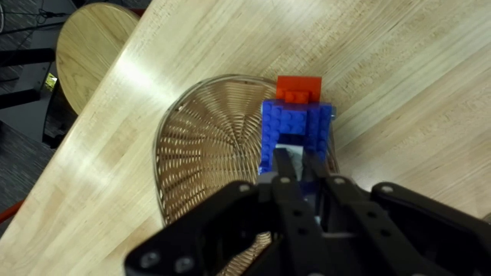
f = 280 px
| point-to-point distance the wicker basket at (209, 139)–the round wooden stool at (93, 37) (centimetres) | 59.5 |
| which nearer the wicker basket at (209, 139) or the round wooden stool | wicker basket |
